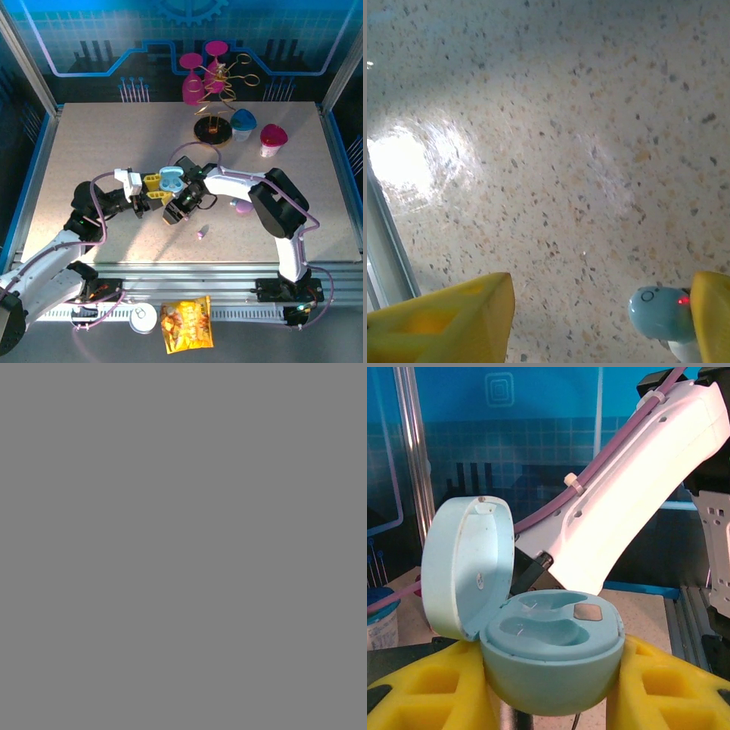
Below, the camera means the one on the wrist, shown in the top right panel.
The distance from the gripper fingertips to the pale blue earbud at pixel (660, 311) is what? 21 mm
